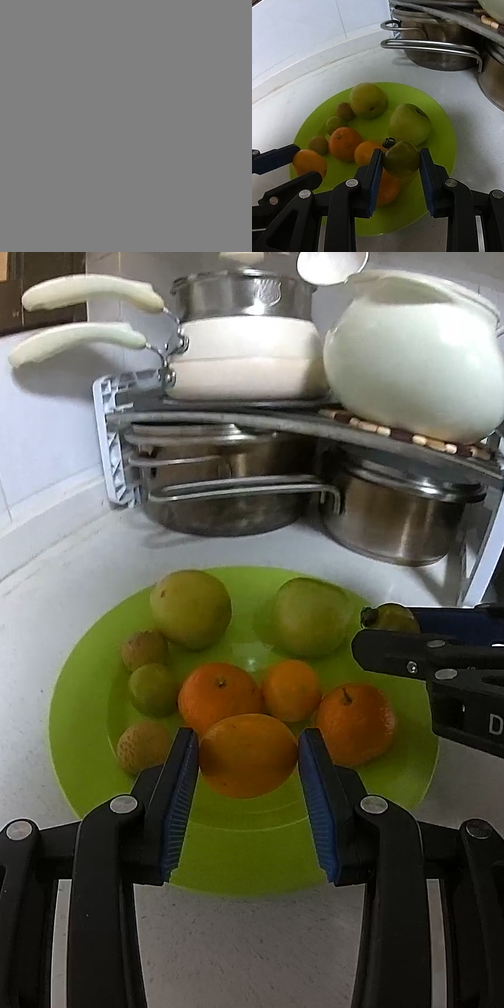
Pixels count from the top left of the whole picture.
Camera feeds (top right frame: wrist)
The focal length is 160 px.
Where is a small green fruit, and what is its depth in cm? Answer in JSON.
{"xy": [401, 158], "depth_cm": 10.7}
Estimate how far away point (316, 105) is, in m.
0.28
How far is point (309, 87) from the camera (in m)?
0.32
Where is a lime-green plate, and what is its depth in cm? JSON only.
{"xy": [440, 113], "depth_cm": 20.0}
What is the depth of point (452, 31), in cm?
22.7
